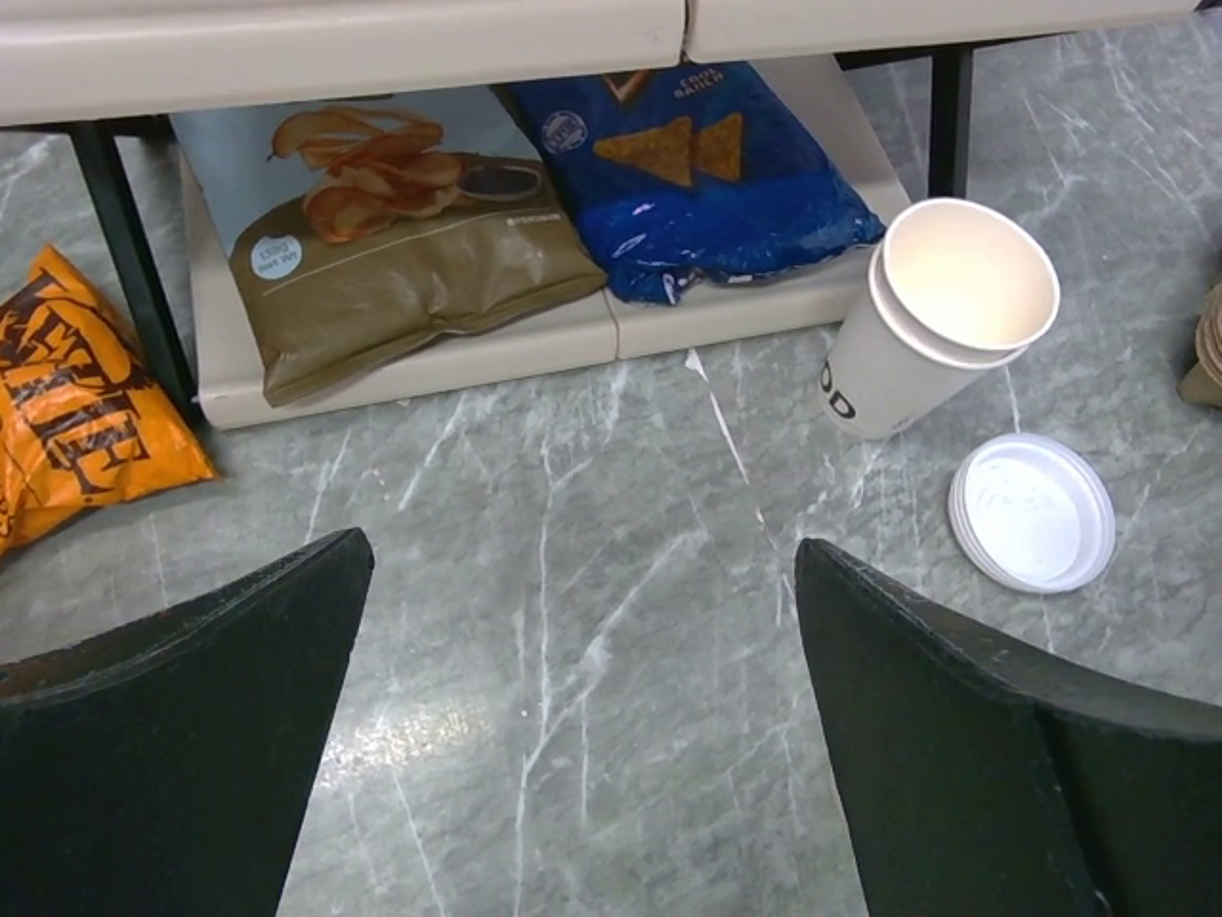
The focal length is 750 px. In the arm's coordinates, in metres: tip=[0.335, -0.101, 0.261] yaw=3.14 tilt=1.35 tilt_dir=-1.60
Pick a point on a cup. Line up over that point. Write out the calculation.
Cup: at (961, 287)
Going straight down, the gripper lands at: (536, 723)
Offset right in the image ≈ 0.201 m
Offset up in the image ≈ 0.202 m
Image right, in the arm's axes = (cos(yaw), sin(yaw)) = (cos(3.14), sin(3.14)) = (-1.000, 0.002)
Image up, in the arm's axes = (-sin(yaw), cos(yaw)) = (-0.002, -1.000)
Move = offset right * image right + offset up * image up = 0.201 * (-1.000, 0.002) + 0.202 * (-0.002, -1.000) = (-0.201, -0.202) m
Goal = tip + move = (0.335, -0.101) + (-0.201, -0.202) = (0.134, -0.303) m
Distance to move = sqrt((-0.201)^2 + (-0.202)^2) = 0.285 m
Already lined up (within 0.02 m)? 0.285 >= 0.02, so no
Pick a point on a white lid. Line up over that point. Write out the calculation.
White lid: at (1033, 516)
Going straight down, the gripper lands at: (536, 723)
Offset right in the image ≈ 0.281 m
Offset up in the image ≈ 0.118 m
Image right, in the arm's axes = (cos(yaw), sin(yaw)) = (cos(3.14), sin(3.14)) = (-1.000, 0.002)
Image up, in the arm's axes = (-sin(yaw), cos(yaw)) = (-0.002, -1.000)
Move = offset right * image right + offset up * image up = 0.281 * (-1.000, 0.002) + 0.118 * (-0.002, -1.000) = (-0.281, -0.117) m
Goal = tip + move = (0.335, -0.101) + (-0.281, -0.117) = (0.054, -0.218) m
Distance to move = sqrt((-0.281)^2 + (-0.117)^2) = 0.304 m
Already lined up (within 0.02 m)? 0.304 >= 0.02, so no
